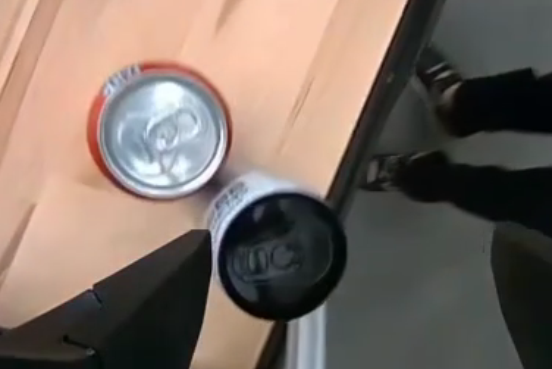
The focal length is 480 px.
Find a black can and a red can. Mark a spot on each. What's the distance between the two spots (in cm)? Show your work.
Black can: pixel (279, 253), depth ≈ 19.6 cm
Red can: pixel (160, 133), depth ≈ 20.4 cm
Difference in the image plane ≈ 7.2 cm
Depth difference = 20.4 - 19.6 = 0.8 cm
Distance = √(difference in the image plane² + depth difference²) = √(7.2² + 0.8²) = 7.2 cm
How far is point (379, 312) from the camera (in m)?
1.293
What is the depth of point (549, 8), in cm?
136.6
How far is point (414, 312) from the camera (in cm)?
133.0
